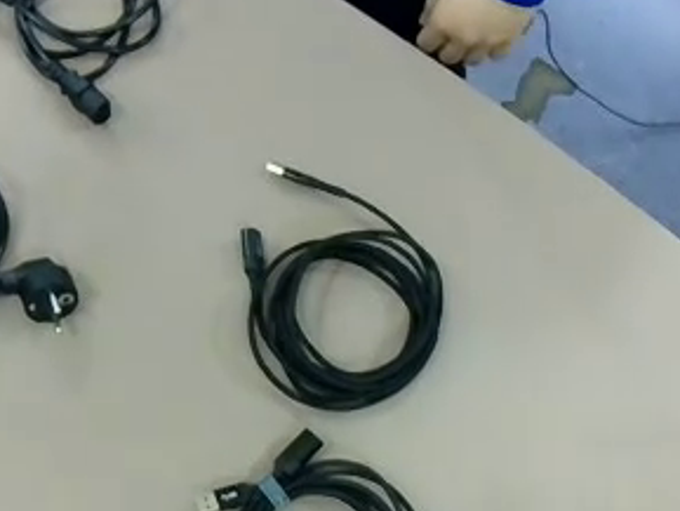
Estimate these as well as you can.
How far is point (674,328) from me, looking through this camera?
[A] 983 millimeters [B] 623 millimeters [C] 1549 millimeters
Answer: [B] 623 millimeters
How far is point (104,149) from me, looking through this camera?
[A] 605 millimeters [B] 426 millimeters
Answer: [A] 605 millimeters
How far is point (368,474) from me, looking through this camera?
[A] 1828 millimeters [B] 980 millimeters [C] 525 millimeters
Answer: [C] 525 millimeters
